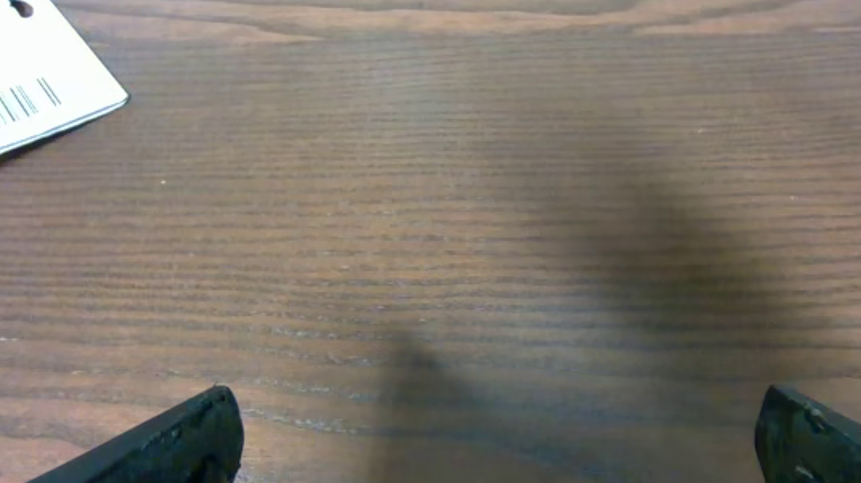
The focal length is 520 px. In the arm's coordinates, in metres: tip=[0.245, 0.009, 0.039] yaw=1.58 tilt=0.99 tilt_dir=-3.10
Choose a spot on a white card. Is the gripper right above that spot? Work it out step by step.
White card: at (50, 87)
Going straight down, the gripper lands at: (500, 478)
Offset right in the image: about -0.190 m
Offset up in the image: about 0.149 m
Image right, in the arm's axes = (cos(yaw), sin(yaw)) = (cos(1.58), sin(1.58)) = (-0.009, 1.000)
Image up, in the arm's axes = (-sin(yaw), cos(yaw)) = (-1.000, -0.009)
Move = offset right * image right + offset up * image up = -0.190 * (-0.009, 1.000) + 0.149 * (-1.000, -0.009) = (-0.147, -0.191) m
Target = tip + move = (0.245, 0.009) + (-0.147, -0.191) = (0.098, -0.182) m
Distance to move = sqrt((-0.147)^2 + (-0.191)^2) = 0.241 m
Lined up (within 0.02 m)? 0.241 >= 0.02, so no
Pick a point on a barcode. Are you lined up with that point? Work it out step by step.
Barcode: at (15, 103)
Going straight down, the gripper lands at: (500, 478)
Offset right in the image: about -0.198 m
Offset up in the image: about 0.139 m
Image right, in the arm's axes = (cos(yaw), sin(yaw)) = (cos(1.58), sin(1.58)) = (-0.009, 1.000)
Image up, in the arm's axes = (-sin(yaw), cos(yaw)) = (-1.000, -0.009)
Move = offset right * image right + offset up * image up = -0.198 * (-0.009, 1.000) + 0.139 * (-1.000, -0.009) = (-0.137, -0.199) m
Target = tip + move = (0.245, 0.009) + (-0.137, -0.199) = (0.108, -0.190) m
Distance to move = sqrt((-0.137)^2 + (-0.199)^2) = 0.242 m
Lined up (within 0.02 m)? 0.242 >= 0.02, so no
